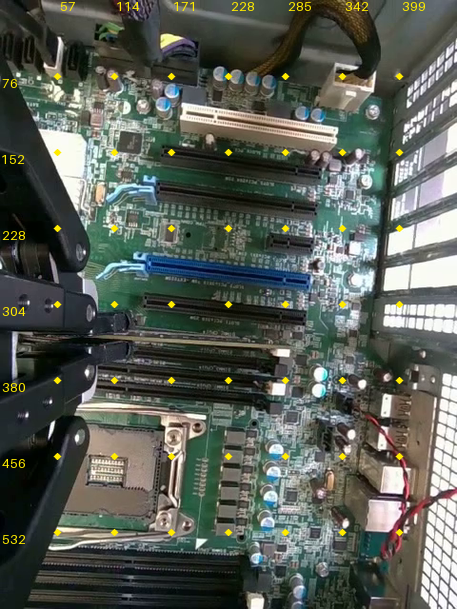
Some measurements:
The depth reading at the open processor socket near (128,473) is 8.1 inches.
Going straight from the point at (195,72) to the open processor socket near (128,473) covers 8.7 inches.
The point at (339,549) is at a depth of 8.6 inches.
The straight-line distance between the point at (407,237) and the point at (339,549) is 7.2 inches.
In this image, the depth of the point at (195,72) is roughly 7.8 inches.
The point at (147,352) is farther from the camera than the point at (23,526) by 4.9 inches.
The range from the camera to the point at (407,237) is 7.8 inches.
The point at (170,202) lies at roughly 8.1 inches from the camera.
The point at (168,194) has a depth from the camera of 7.9 inches.
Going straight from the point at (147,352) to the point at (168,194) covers 3.4 inches.
